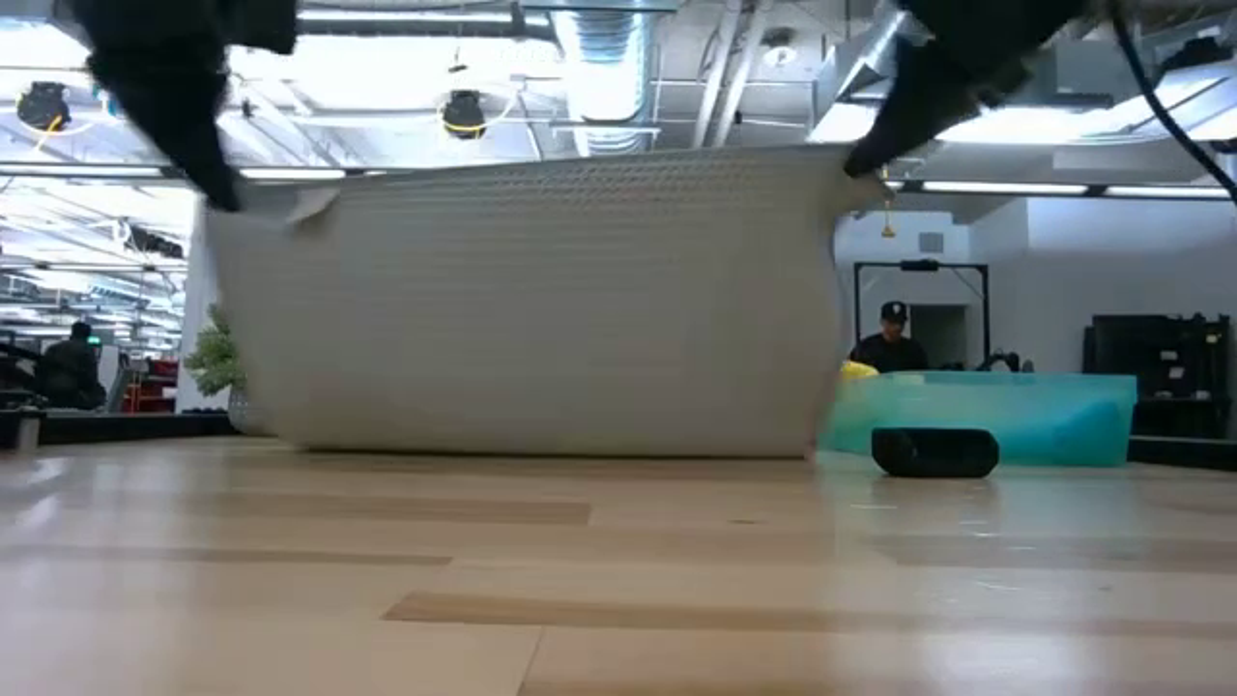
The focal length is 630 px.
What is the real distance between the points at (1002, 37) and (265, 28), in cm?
39.2
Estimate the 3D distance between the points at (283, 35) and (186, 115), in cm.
7.7
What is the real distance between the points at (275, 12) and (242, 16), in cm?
1.8
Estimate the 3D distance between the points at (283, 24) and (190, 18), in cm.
8.8
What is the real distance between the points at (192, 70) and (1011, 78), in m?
0.474
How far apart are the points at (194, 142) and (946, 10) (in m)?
0.398
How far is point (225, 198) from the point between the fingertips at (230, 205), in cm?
0.8
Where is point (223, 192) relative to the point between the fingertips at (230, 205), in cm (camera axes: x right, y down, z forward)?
0.1, -0.6, -0.9
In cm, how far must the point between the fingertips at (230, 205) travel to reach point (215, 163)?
2.7
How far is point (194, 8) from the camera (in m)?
0.294
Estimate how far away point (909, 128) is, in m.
0.355
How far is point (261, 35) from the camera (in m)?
0.390
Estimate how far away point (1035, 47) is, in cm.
31.2
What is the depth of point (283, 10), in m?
0.372
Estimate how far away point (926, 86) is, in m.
0.347
